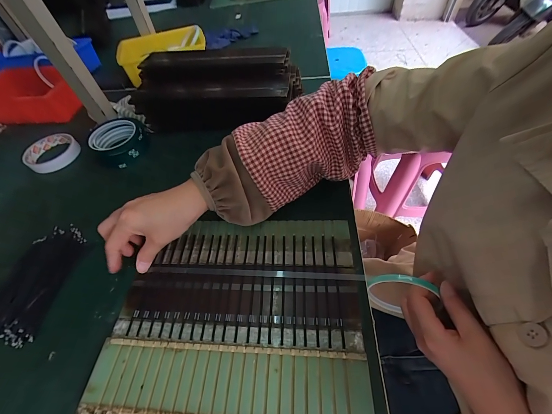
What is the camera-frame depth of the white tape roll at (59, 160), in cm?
46.0
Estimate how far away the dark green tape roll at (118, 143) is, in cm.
45.1
